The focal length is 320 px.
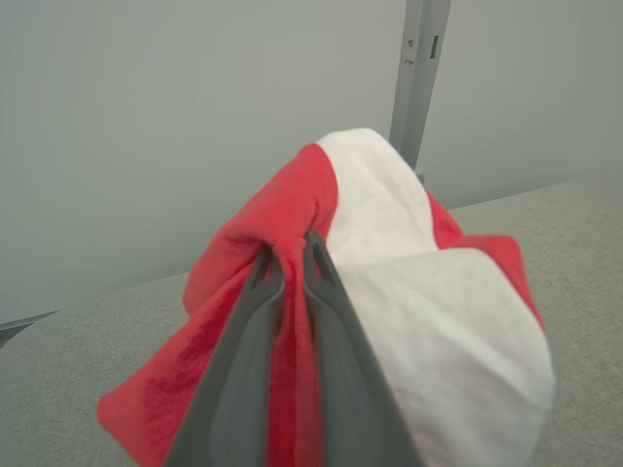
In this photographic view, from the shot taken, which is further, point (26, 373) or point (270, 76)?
point (270, 76)

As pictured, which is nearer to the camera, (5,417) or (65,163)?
(5,417)

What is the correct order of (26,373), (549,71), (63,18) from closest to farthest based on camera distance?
(26,373)
(63,18)
(549,71)

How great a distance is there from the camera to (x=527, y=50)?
0.555m

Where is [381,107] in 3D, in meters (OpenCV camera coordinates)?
(0.119, -0.215, 0.549)

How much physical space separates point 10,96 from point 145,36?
0.667ft

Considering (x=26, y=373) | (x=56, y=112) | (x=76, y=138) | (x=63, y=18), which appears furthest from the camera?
(x=76, y=138)

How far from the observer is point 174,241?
0.610 meters

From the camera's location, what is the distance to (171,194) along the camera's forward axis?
0.539 meters

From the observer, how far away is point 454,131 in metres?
0.631

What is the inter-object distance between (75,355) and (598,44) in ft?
3.056

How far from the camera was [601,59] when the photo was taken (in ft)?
2.003

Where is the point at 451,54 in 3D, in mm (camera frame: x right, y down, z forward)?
(227, -292, 523)

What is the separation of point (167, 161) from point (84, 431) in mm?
389

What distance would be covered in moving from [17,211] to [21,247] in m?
0.085

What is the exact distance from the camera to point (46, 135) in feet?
1.359

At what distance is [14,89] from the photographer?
1.196 ft

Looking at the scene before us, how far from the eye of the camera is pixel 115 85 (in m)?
0.403

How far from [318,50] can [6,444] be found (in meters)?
0.564

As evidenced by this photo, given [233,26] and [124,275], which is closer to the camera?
[233,26]

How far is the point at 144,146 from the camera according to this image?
0.470 metres

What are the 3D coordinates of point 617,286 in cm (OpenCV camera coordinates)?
(29.9, 5.2, 33.0)

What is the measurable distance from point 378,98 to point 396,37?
0.092 metres
